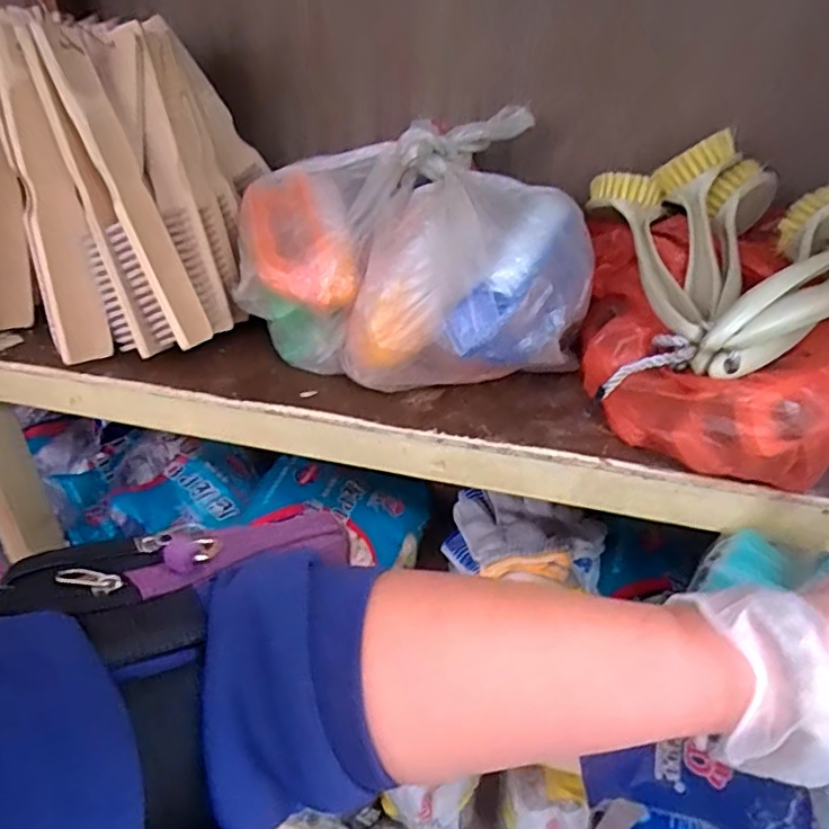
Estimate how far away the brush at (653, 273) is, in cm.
42.3
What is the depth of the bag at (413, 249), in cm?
43.9
